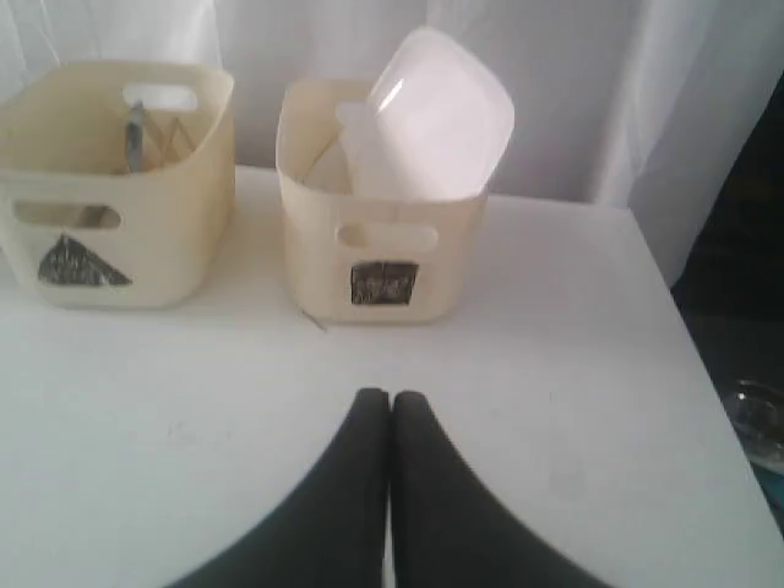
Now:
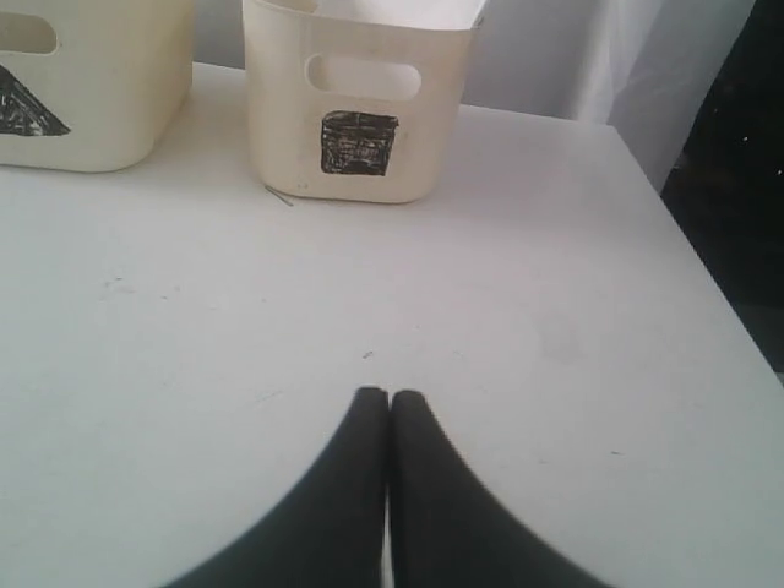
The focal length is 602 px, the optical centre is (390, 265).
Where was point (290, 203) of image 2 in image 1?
[325, 328]
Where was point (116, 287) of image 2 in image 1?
[177, 435]
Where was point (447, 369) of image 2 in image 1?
hidden
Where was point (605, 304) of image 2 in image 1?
[614, 433]
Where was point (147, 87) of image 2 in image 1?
[197, 236]
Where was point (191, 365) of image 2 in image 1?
[243, 522]
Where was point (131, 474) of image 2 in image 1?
out of view
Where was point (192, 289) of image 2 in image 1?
[241, 436]
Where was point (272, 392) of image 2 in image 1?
hidden
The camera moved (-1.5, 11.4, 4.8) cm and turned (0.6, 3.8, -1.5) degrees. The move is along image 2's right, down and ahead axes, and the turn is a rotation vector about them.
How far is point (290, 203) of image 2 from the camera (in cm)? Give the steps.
In image 1: (325, 328)
Lens distortion: small
Without the rotation = (325, 328) rotated by (-0.6, -3.8, 1.5) degrees = (282, 333)
Shift in y = 333 - 203 = 130 px
Pixels from centre = 333 - 265 = 68 px
Depth = (focal length · move down - pixels from centre · move ahead) / shift = (602 · 11.4 - 68 · 4.8) / 130 = (6862.8 - 326.4) / 130 = 6536.4 / 130 = 50.3 cm
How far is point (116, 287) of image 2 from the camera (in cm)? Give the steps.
In image 1: (177, 435)
Lens distortion: small
Without the rotation = (177, 435) rotated by (-0.6, -3.8, 1.5) degrees = (126, 440)
Shift in y = 440 - 287 = 153 px
Pixels from centre = 440 - 265 = 175 px
Depth = (focal length · move down - pixels from centre · move ahead) / shift = (602 · 11.4 - 175 · 4.8) / 153 = (6862.8 - 840) / 153 = 6022.8 / 153 = 39.4 cm
